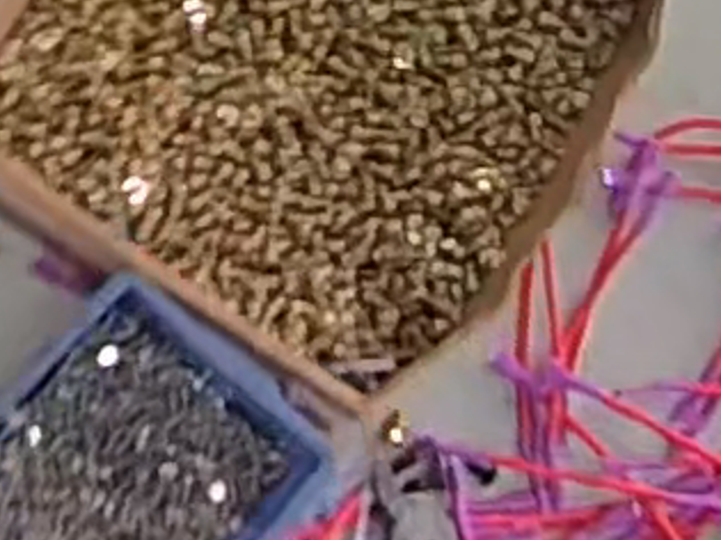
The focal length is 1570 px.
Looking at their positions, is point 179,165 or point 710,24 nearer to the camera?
point 179,165

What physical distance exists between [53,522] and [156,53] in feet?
0.555

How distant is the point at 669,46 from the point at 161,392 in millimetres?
248

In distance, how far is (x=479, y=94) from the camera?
1.909 feet

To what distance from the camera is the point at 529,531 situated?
0.581 metres

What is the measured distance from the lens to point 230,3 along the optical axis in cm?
56.8

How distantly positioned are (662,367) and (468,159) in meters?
0.114

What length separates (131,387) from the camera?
54.2cm

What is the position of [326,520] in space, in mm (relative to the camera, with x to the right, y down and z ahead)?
(-13, 89, 561)

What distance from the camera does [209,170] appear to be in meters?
0.558

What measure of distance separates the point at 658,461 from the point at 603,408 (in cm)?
2.7

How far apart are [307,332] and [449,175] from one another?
8.0cm

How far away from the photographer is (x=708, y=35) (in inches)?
25.28

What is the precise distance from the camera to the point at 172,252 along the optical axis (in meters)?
0.542

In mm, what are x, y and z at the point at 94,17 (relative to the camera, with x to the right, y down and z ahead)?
(-93, -89, 550)

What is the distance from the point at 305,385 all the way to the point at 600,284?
0.448 feet

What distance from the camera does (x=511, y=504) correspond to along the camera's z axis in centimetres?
58.7

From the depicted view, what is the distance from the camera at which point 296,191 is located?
1.857ft

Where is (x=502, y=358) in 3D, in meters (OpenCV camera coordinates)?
(0.051, 0.033, 0.597)
